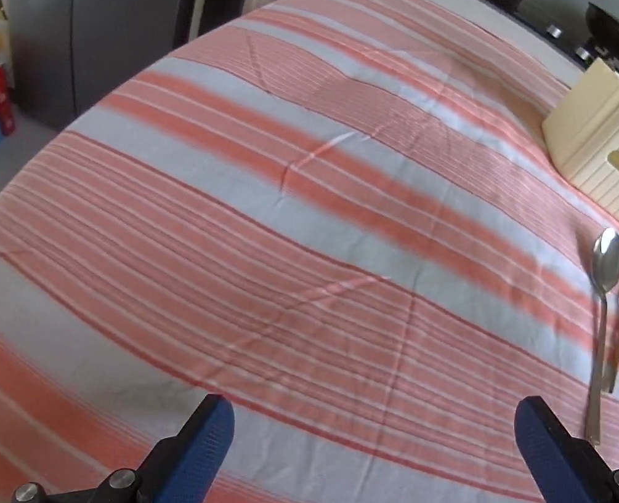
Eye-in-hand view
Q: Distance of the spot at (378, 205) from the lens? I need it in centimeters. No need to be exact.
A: Roughly 21 cm
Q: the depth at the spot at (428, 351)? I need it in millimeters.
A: Roughly 164 mm
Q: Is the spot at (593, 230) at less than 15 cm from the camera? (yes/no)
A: No
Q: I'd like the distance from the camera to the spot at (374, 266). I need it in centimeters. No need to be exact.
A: Roughly 19 cm
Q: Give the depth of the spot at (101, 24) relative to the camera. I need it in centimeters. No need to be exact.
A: Roughly 78 cm
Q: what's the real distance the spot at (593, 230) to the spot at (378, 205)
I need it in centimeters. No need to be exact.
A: Roughly 24 cm
